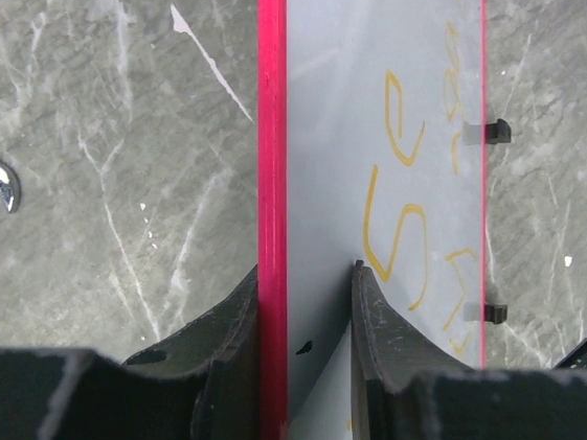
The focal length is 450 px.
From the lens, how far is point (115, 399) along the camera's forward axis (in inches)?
1.83

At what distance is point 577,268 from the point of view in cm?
39.6

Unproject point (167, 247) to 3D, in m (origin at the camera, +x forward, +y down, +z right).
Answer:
(0.337, 0.020, -0.090)

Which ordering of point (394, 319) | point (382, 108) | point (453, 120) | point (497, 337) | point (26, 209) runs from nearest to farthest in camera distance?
1. point (394, 319)
2. point (382, 108)
3. point (453, 120)
4. point (26, 209)
5. point (497, 337)

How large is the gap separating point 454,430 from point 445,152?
218 mm

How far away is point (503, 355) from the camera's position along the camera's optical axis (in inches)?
15.13

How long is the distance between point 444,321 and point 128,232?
225 mm

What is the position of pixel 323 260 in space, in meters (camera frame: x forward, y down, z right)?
(0.127, 0.011, 0.009)

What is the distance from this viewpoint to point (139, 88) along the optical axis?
33.3 cm

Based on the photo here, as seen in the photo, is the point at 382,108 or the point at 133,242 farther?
the point at 133,242

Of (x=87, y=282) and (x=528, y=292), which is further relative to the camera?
(x=528, y=292)

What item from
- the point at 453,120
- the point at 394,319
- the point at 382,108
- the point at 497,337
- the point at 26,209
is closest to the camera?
the point at 394,319

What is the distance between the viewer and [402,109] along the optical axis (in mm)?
181

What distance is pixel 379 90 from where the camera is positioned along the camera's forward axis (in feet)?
0.532

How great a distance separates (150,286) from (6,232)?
0.099 m

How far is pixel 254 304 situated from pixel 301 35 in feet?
0.235

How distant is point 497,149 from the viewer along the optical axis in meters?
0.382

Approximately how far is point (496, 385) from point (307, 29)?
11.1 centimetres

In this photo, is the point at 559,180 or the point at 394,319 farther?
the point at 559,180

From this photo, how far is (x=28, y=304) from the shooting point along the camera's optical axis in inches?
12.71

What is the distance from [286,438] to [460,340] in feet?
0.592

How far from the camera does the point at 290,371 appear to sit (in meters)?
0.112

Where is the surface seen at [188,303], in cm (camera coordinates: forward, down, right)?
(34.0, 6.2, -7.6)
